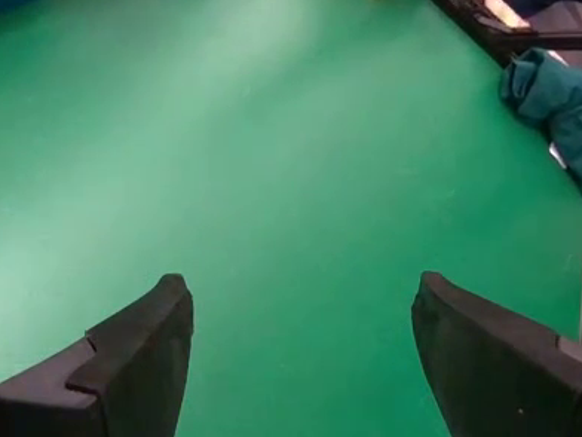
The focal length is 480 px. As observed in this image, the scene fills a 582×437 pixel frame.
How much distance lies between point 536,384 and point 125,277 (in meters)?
0.26

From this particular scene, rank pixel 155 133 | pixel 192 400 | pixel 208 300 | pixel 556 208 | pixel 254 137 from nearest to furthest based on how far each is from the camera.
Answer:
pixel 192 400, pixel 208 300, pixel 155 133, pixel 254 137, pixel 556 208

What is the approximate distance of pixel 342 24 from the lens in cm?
53.7

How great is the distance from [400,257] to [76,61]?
30.5 centimetres

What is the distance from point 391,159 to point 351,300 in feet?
0.55

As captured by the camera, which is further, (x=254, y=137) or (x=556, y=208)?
(x=556, y=208)

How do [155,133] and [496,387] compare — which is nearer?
[496,387]

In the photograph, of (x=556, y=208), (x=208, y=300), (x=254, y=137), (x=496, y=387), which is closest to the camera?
(x=496, y=387)

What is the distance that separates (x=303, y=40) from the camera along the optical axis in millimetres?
488

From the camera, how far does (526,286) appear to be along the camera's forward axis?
511 millimetres

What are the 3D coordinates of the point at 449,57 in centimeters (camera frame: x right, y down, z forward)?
(20.3, -20.8, 63.4)

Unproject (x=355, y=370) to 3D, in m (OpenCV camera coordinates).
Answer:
(0.046, 0.111, 0.354)

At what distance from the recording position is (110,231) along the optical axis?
0.30 metres

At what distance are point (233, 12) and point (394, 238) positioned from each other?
258mm

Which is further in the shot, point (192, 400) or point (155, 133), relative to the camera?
point (155, 133)

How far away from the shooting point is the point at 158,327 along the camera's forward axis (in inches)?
3.01

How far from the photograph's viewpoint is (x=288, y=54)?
1.528ft

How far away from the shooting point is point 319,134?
44.1 cm

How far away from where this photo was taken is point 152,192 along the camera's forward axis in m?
0.33

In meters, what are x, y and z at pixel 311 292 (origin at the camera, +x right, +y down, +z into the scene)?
(0.014, 0.055, 0.362)

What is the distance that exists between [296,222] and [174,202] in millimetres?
100

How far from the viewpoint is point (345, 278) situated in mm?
385

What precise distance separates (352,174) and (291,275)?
0.13m
